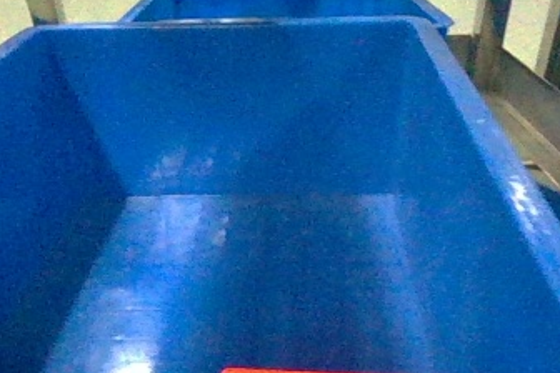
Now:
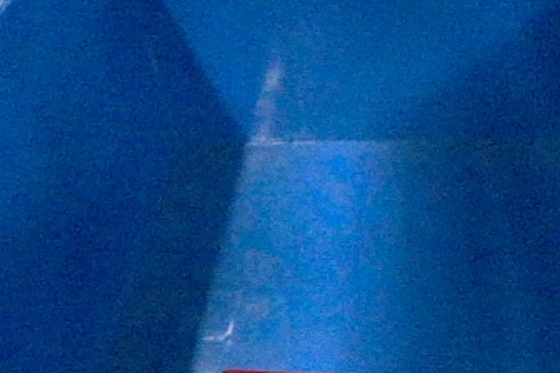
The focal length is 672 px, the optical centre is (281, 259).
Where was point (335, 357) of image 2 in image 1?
[170, 297]
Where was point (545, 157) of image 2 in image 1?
[318, 204]
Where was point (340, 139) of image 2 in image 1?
[191, 195]
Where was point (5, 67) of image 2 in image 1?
out of view
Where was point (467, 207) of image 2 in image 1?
[265, 228]
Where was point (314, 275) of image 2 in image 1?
[163, 260]
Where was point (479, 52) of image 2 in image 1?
[271, 137]
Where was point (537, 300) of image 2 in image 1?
[298, 269]
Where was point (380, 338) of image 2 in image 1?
[200, 288]
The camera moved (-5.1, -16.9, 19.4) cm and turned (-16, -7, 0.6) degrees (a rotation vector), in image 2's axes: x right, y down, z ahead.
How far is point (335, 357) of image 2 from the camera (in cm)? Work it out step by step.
In image 1: (170, 297)
Lens distortion: small
With the camera's turn undone = (170, 297) rotated by (16, 7, -0.6) degrees = (251, 108)
Shift in y = 108 - 357 = -249 px
Pixels from centre = 108 - 259 = -151 px
Depth = (focal length * move down - pixels from centre * move ahead) / shift = (672 * (-16.9) - (-151) * 19.4) / (-249) = (-11356.8 - (-2929.4)) / (-249) = -8427.4 / (-249) = 33.8 cm
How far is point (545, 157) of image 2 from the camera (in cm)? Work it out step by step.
In image 1: (318, 204)
Lens distortion: small
With the camera's turn undone = (318, 204) rotated by (16, 7, -0.6) degrees = (405, 2)
Shift in y = 2 - 157 = -155 px
Pixels from centre = 2 - 259 = -257 px
Depth = (focal length * move down - pixels from centre * move ahead) / shift = (672 * (-16.9) - (-257) * 19.4) / (-155) = (-11356.8 - (-4985.8)) / (-155) = -6371 / (-155) = 41.1 cm
